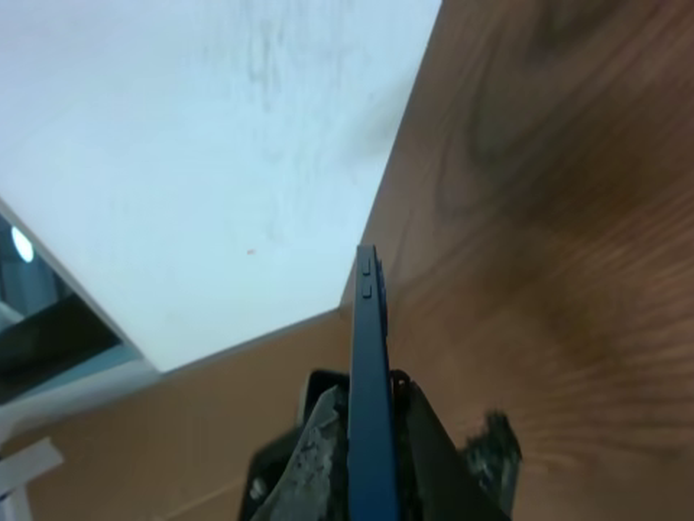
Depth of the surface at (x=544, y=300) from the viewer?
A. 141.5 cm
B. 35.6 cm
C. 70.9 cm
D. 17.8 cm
B
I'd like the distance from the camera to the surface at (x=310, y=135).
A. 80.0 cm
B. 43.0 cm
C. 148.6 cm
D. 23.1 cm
B
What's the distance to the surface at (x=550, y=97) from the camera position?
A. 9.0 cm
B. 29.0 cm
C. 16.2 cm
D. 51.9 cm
B
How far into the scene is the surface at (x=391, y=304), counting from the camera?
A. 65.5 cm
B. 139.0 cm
A
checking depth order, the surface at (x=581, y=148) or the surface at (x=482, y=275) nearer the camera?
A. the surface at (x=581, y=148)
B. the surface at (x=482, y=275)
A
